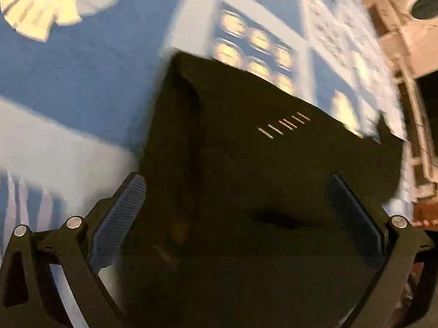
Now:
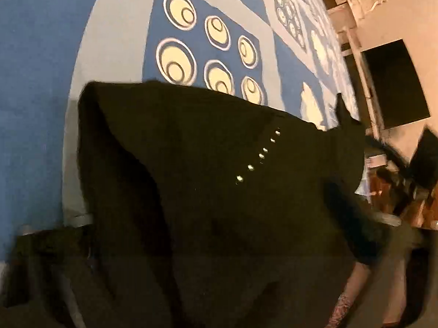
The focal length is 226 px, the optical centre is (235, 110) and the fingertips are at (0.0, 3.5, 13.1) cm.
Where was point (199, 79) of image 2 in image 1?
[244, 66]
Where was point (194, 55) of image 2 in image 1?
[242, 53]
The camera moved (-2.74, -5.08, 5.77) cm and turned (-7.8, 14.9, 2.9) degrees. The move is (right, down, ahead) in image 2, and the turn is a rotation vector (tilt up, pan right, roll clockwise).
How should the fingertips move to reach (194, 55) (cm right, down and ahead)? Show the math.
In image 1: (242, 53)
Lens distortion: small
With the camera's turn undone = (242, 53) rotated by (7.8, -14.9, -2.9) degrees = (177, 18)
Disparity in y = 18 - 55 = -37 px
Pixels from centre = 18 - 110 = -92 px
Depth = (focal length · move down - pixels from centre · move ahead) / disparity = (226 · (-5.08) - (-92) · 5.77) / (-37) = (-1148.08 - (-530.84)) / (-37) = -617.24 / (-37) = 16.7 cm
Right of the camera ≈ -3.1 cm
Down from the camera ≈ -4.2 cm
Offset = (right, down, depth) - fingertips = (-3.1, -4.2, 16.7) - (0.0, 3.5, 13.1) = (-3.1, -7.7, 3.6) cm
Between the fingers? no
